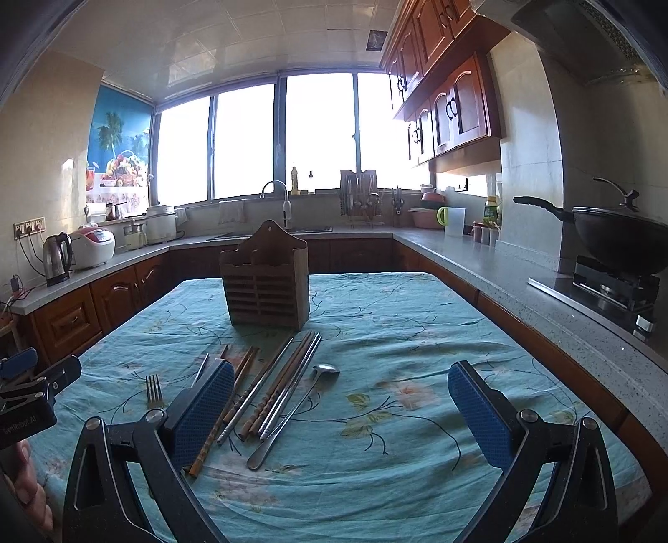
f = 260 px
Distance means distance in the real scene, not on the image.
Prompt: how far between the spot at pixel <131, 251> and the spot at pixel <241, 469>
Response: It comes to 181.3cm.

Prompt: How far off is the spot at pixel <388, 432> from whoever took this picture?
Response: I'd estimate 21.4cm.

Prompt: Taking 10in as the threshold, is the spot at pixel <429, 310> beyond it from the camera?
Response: Yes

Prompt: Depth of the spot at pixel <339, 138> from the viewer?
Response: It's roughly 191.0cm from the lens.

